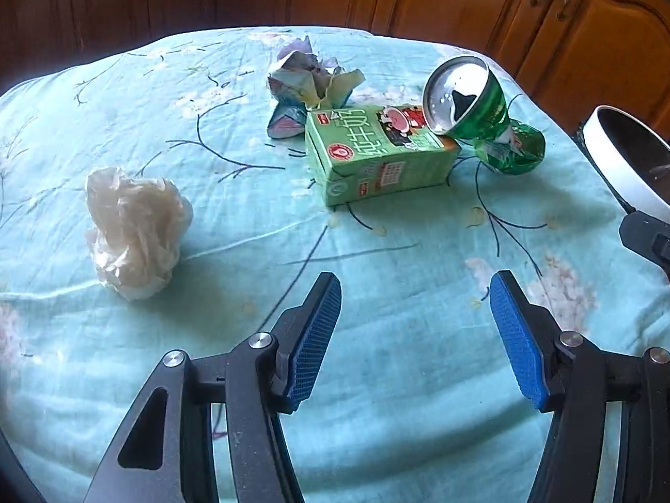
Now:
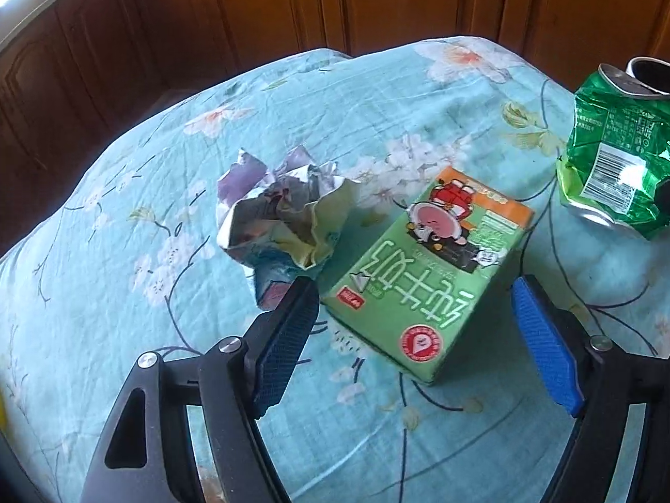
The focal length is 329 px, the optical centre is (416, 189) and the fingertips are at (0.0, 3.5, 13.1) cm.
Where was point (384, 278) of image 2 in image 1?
[346, 122]
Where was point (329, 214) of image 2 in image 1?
[339, 87]
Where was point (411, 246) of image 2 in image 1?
[373, 119]
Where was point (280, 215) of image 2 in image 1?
[313, 73]
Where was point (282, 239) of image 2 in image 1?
[306, 90]
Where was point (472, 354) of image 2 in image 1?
[393, 201]
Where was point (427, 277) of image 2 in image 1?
[370, 135]
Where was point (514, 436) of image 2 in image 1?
[402, 264]
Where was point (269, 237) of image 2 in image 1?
[301, 82]
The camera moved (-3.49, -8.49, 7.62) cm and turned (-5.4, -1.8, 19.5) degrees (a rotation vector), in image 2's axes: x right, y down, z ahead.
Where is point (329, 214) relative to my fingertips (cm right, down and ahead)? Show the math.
In image 1: (339, 87)
Lens distortion: small
With the camera's turn undone = (339, 87) rotated by (5.4, 1.8, -19.5) degrees = (312, 85)
Shift in y = 85 - 214 = -129 px
Pixels from centre = 85 - 189 = -104 px
Depth = (focal length * move down - pixels from centre * move ahead) / shift = (329 * (-8.49) - (-104) * 7.62) / (-129) = (-2793.21 - (-792.48)) / (-129) = -2000.73 / (-129) = 15.5 cm
Right of the camera = (x - centre x) * depth / focal length = (329 - 416) * 15.5 / 329 = -4.1 cm
Down from the camera = (y - centre y) * depth / focal length = (214 - 189) * 15.5 / 329 = 1.2 cm
From the fingertips = (right, down, depth) - fingertips = (-4.1, 1.2, 15.5) - (0.0, 3.5, 13.1) = (-4.1, -2.3, 2.4) cm
Would closing now pinch that exact spot? no
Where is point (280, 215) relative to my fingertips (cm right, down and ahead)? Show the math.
In image 1: (313, 73)
Lens distortion: too large to triangulate
Depth ~ 13.3 cm
Right of the camera ~ -5.9 cm
Down from the camera ~ 1.1 cm
From the fingertips = (right, down, depth) - fingertips = (-5.9, 1.1, 13.3) - (0.0, 3.5, 13.1) = (-5.9, -2.4, 0.2) cm
Would closing now pinch that exact spot? no
